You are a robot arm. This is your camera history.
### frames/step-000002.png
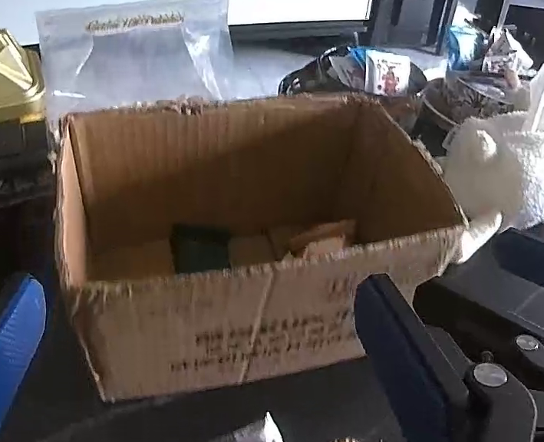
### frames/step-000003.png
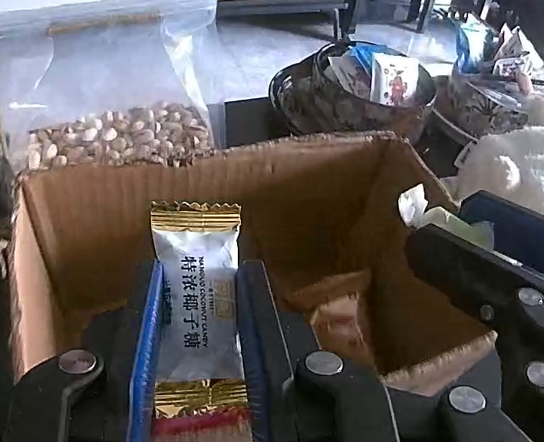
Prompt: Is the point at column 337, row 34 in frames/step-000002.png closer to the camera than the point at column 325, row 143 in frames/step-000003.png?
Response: no

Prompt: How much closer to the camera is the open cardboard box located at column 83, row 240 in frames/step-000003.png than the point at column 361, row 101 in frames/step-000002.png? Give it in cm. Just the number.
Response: 8.8

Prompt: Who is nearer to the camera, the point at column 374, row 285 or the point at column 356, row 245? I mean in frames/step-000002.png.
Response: point at column 374, row 285

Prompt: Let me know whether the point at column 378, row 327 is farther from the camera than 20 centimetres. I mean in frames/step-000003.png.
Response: yes

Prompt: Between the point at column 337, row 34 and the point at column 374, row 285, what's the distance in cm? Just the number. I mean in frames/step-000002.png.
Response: 168.3

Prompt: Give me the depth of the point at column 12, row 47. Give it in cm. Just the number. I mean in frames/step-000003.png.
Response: 32.0

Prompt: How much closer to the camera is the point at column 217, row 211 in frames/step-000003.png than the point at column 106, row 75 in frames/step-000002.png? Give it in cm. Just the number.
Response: 32.8

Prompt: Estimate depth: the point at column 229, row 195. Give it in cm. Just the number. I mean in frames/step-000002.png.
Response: 39.1

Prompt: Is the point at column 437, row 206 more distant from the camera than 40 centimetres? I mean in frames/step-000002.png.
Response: no

